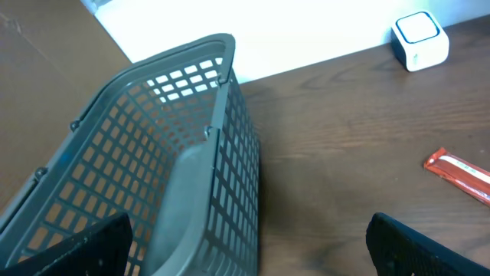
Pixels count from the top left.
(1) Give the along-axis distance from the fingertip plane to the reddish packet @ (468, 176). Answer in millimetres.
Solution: 246 millimetres
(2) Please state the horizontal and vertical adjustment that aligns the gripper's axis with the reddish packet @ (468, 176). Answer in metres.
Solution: right 0.344 metres and down 0.150 metres
